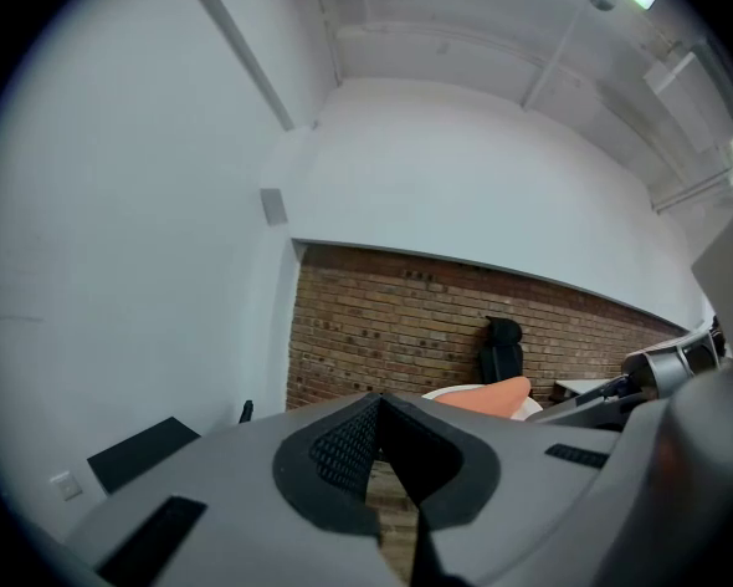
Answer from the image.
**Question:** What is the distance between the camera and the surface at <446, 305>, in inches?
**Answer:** Depth: 43.1 inches.

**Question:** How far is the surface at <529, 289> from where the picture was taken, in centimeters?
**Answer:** That's 101.9 centimeters.

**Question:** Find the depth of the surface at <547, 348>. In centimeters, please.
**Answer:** I'd estimate 95.8 centimeters.

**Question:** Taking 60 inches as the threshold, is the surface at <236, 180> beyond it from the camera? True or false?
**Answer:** false

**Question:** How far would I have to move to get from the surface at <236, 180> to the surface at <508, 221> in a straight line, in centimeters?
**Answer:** ~153.5 centimeters

